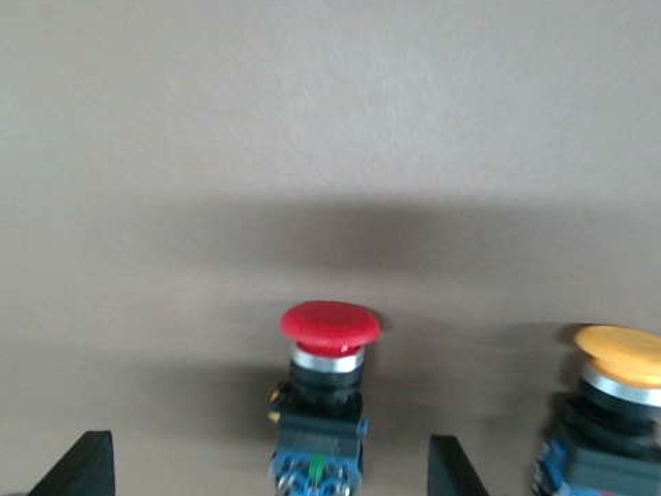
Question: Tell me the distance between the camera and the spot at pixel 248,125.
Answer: approximately 21.9 cm

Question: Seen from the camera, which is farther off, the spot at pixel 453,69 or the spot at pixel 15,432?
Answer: the spot at pixel 15,432

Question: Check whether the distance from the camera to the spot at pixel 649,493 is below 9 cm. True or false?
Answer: false

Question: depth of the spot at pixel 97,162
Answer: approximately 22.8 cm

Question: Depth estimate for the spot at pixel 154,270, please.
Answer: approximately 23.3 cm

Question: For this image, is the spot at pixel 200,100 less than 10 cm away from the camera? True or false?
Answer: false

